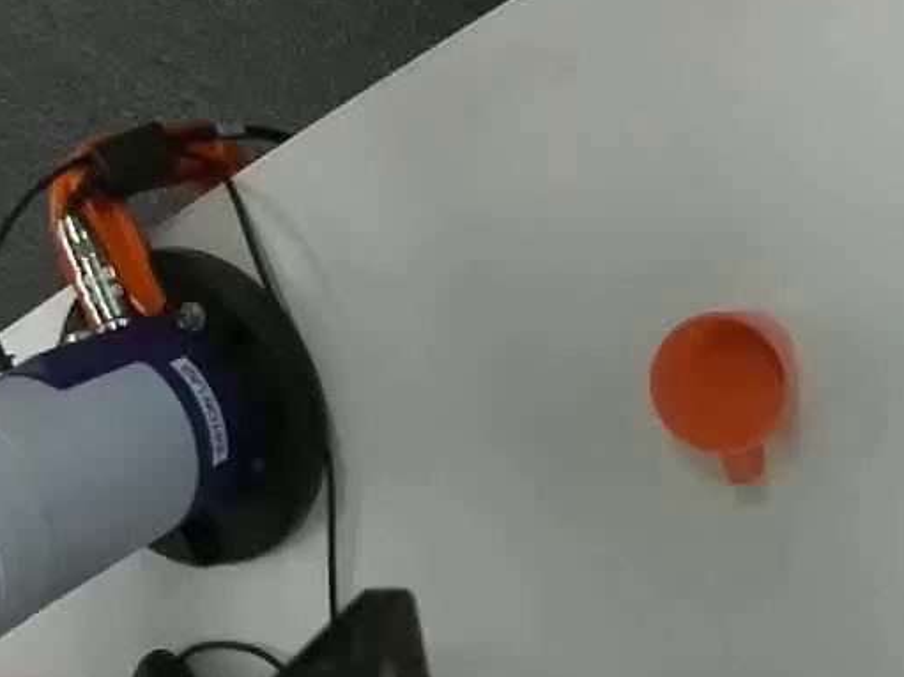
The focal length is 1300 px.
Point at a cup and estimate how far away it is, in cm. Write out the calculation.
Position in the image: (722, 382)
Edge pixels: (722, 311), (722, 478)
Apparent size = 478 − 311 = 167 px
Physical size ≈ 7.0 cm
Depth = focal length × physical size ÷ apparent size = 1300 × 7.0 ÷ 167 = 54.5 cm
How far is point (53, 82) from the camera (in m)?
1.25
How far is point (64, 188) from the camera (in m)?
0.53
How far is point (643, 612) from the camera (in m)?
0.58
